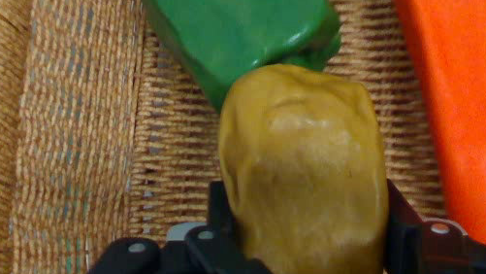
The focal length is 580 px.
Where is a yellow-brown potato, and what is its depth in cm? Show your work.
Pixel: (303, 147)
Opposite edges: (227, 190), (386, 176)
Size in the image = sqrt((386 - 227)^2 + (190 - 176)^2) = 160 px
Actual size: about 4.5 cm
Distance = focal length * actual size / size in the image = 580 * 4.5 / 160 = 16.3 cm
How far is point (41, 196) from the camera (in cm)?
26.0
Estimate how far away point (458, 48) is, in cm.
23.1
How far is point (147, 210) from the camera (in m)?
0.28
